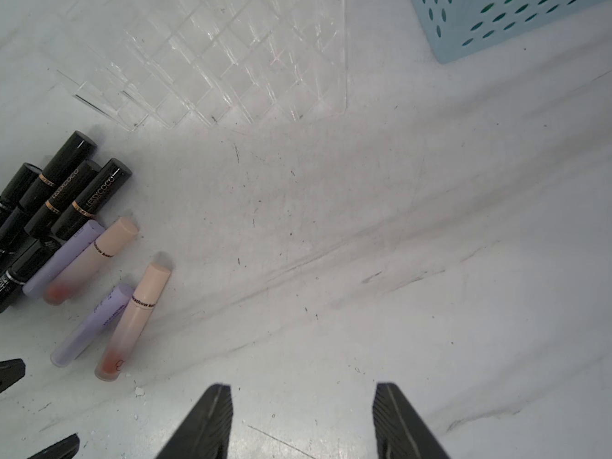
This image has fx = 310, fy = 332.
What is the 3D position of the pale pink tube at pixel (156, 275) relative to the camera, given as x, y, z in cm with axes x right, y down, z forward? (-11.9, 3.9, 25.4)
